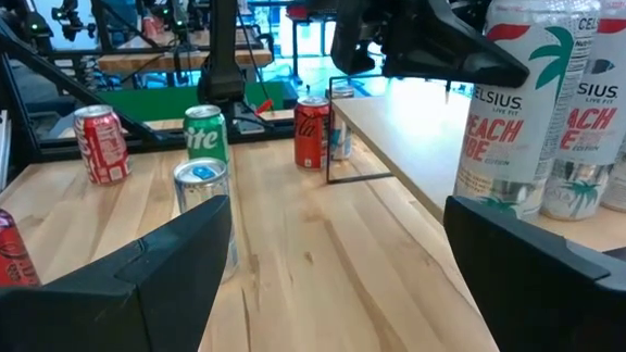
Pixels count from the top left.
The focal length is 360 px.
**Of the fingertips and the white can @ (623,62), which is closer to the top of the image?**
the white can @ (623,62)

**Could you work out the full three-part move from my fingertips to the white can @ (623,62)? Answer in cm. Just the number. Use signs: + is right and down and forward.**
(17.5, -3.4, 12.1)

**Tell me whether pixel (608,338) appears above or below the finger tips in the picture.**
below

